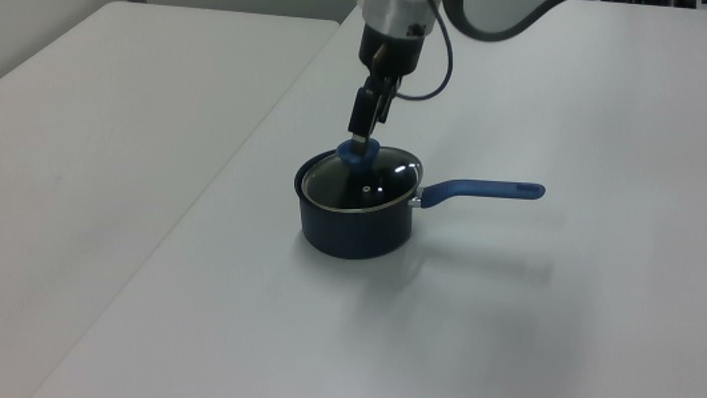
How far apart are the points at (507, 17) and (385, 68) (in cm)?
19.5
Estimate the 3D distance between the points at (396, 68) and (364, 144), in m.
0.11
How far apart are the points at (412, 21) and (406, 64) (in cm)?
6.2
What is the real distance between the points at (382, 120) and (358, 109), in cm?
13.8
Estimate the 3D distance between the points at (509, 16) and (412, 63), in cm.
18.4
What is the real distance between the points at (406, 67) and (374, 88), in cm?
4.6
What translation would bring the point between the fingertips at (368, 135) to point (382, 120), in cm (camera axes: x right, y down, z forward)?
2.2, -2.3, 3.1
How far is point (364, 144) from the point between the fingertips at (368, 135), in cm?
5.3
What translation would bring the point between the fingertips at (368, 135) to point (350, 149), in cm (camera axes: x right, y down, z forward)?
-2.4, 2.3, -4.6
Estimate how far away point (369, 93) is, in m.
0.96
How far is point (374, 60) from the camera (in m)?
0.97
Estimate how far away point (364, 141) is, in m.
1.02
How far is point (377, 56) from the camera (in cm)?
96.4
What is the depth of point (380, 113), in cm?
100.2
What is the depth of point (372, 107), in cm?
96.7
